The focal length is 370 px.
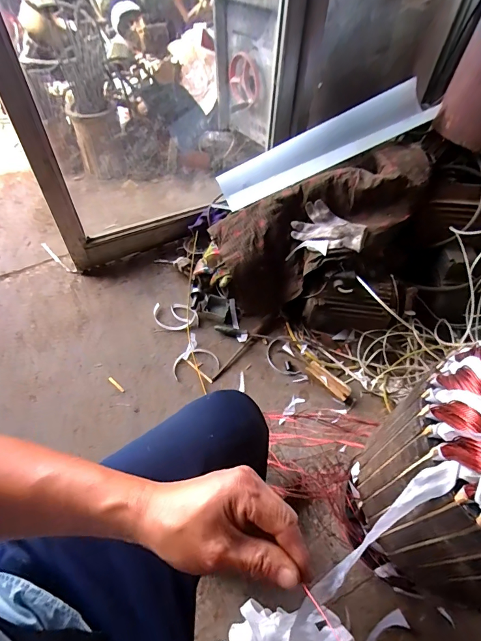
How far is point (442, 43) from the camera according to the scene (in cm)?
129.0

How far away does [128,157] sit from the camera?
103.0cm

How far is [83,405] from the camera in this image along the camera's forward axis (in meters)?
0.953

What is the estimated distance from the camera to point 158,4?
83.76 inches

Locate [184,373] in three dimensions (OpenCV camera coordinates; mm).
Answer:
(-156, 147, 1015)

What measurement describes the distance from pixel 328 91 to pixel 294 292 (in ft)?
2.276

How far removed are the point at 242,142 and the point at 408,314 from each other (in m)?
1.012

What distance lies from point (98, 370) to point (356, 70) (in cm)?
130.5

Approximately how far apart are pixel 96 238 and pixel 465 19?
1415 mm

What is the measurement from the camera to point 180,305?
113.0 centimetres

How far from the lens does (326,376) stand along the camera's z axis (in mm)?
989

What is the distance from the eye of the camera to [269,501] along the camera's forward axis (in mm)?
263

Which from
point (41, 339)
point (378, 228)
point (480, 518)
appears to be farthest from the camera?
point (41, 339)

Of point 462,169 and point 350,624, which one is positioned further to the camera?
point 462,169

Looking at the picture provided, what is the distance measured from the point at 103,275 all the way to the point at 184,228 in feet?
1.030

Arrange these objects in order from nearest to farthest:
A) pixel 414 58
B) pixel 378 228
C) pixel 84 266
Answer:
pixel 378 228 < pixel 84 266 < pixel 414 58

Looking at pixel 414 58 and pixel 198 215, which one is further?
pixel 414 58

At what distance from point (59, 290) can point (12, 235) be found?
0.381 metres

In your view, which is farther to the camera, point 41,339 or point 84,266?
point 84,266

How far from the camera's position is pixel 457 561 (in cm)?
34.9

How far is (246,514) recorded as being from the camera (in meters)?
0.257

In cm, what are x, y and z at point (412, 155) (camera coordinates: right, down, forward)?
(46.7, -44.8, 99.2)

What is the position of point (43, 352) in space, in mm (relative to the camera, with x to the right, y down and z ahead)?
(-546, 90, 1018)
